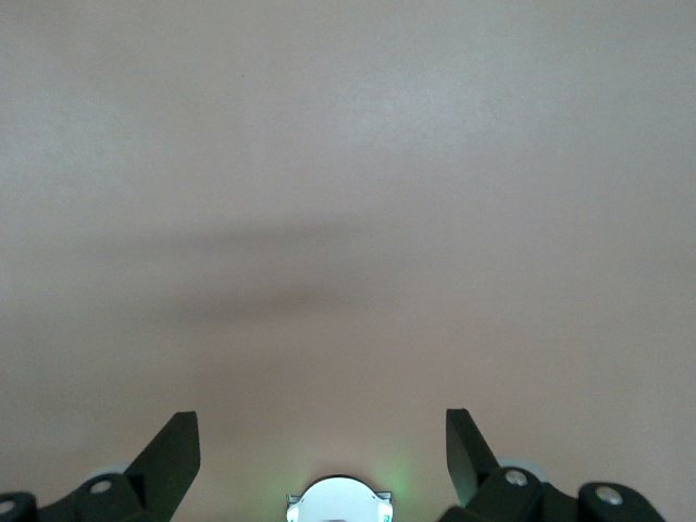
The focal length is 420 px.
From where the picture was taken, the spot at x=518, y=250 is about 64.3 cm away.
From where the picture was taken, the spot at x=343, y=226 is about 63.7 cm away.
From where the picture was taken, the spot at x=196, y=85 is about 58.9 cm away.
From where the picture was taken, the spot at x=30, y=233 is about 64.5 cm away.
From where the picture was taken, the spot at x=484, y=59 is about 57.5 cm away.
